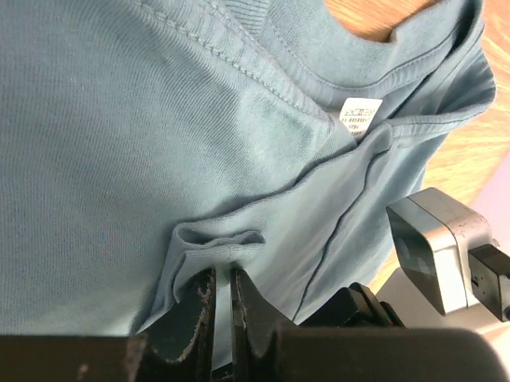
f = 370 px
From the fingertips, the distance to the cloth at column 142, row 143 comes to 0.070 meters.
